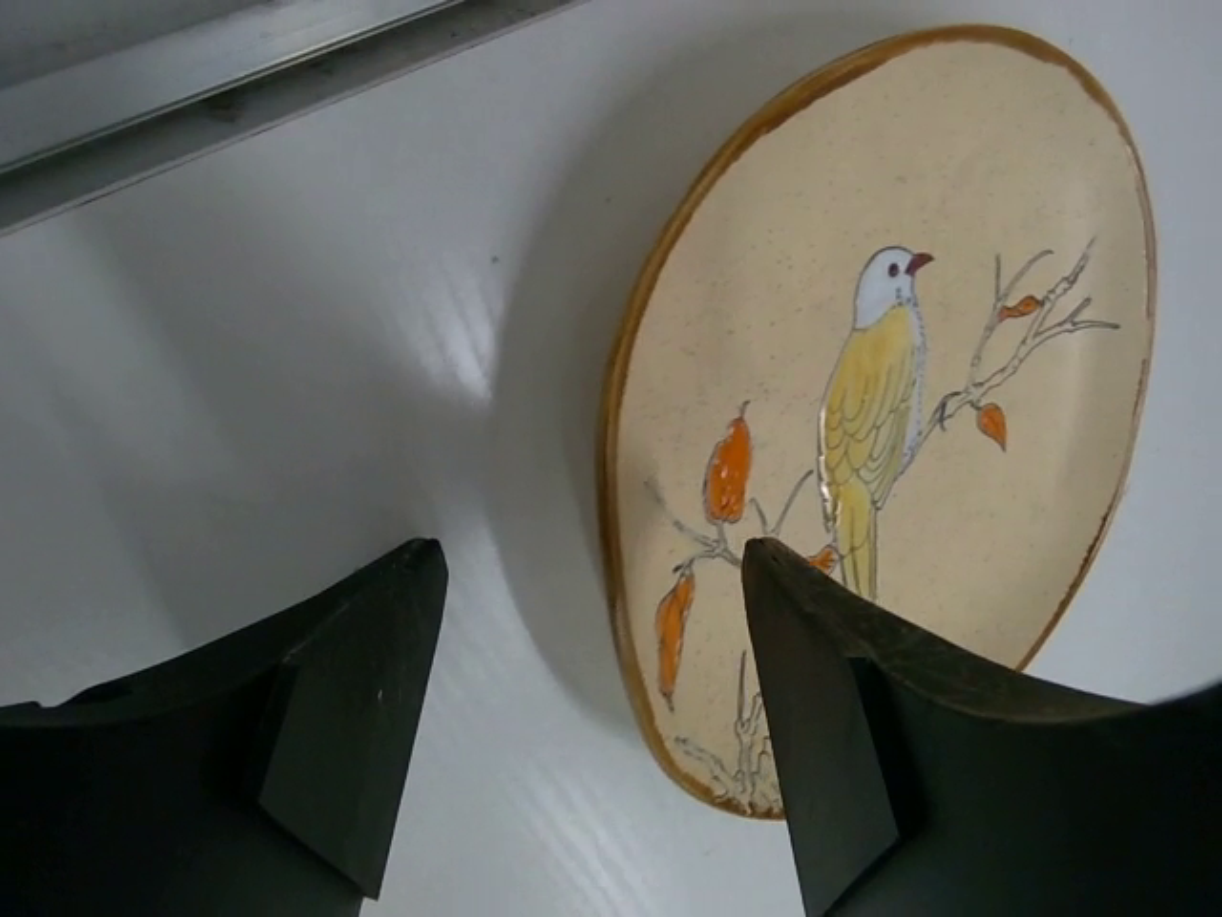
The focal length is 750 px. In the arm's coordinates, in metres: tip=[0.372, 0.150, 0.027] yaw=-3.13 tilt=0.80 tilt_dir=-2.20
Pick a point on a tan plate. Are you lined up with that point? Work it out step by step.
Tan plate: at (917, 383)
Going straight down, the gripper lands at: (587, 550)
Error right in the picture ≈ 0.103 m
Error up in the picture ≈ 0.023 m
Picture right, in the arm's axes = (cos(yaw), sin(yaw)) = (cos(-3.13), sin(-3.13)) = (-1.000, -0.012)
Picture up, in the arm's axes = (-sin(yaw), cos(yaw)) = (0.012, -1.000)
Move = error right · picture right + error up · picture up = 0.103 · (-1.000, -0.012) + 0.023 · (0.012, -1.000) = (-0.103, -0.024) m
Target = tip + move = (0.372, 0.150) + (-0.103, -0.024) = (0.269, 0.126) m
Distance to move = √((-0.103)² + (-0.024)²) = 0.106 m
Lined up (within 0.02 m)? 0.106 ≥ 0.02, so no
